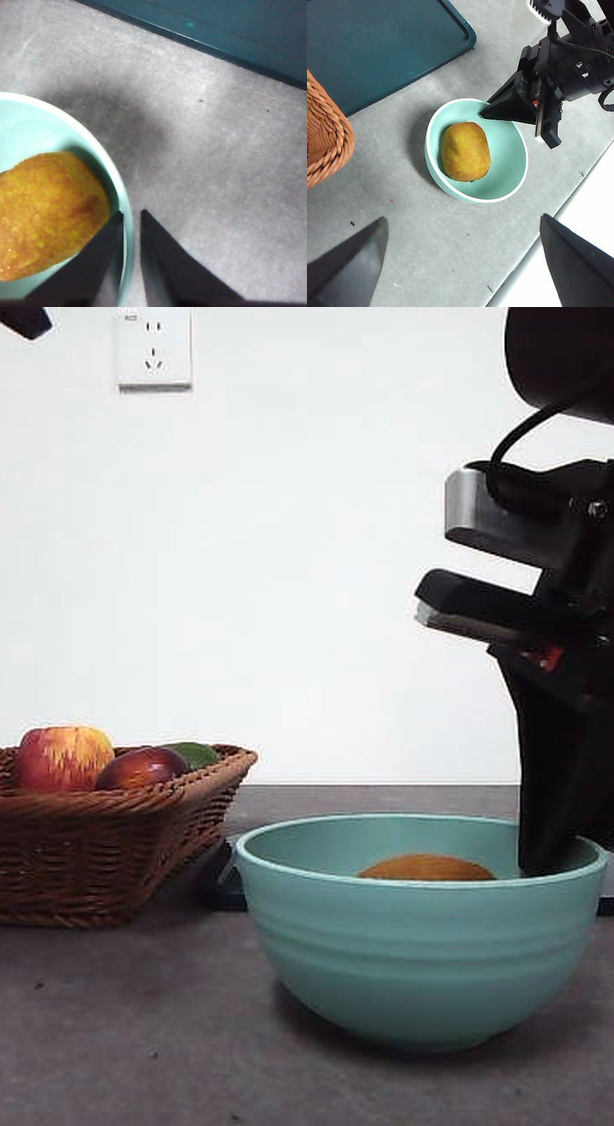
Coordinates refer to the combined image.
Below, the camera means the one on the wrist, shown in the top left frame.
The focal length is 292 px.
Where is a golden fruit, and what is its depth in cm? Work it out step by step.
Position in the image: (35, 212)
Opposite edges: (9, 169), (58, 263)
Span in the image = √((58 - 9)² + (263 - 169)²) = 106 px
Physical span ≈ 4.7 cm
Distance = focal length × physical span / span in the image = 292 × 4.7 / 106 = 12.9 cm
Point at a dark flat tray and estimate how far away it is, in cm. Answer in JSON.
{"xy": [242, 21], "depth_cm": 15.5}
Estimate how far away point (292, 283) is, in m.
0.15
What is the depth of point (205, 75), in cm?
16.0
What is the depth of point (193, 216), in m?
0.16
